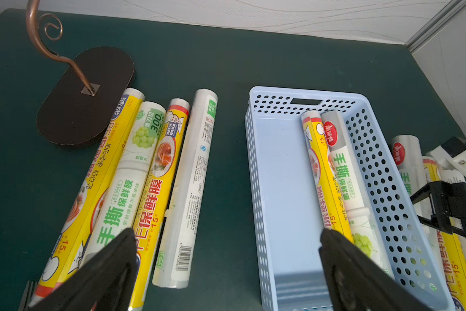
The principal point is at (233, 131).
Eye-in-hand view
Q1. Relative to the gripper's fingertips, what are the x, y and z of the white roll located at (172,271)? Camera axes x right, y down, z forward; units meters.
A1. (-0.077, 0.125, 0.166)

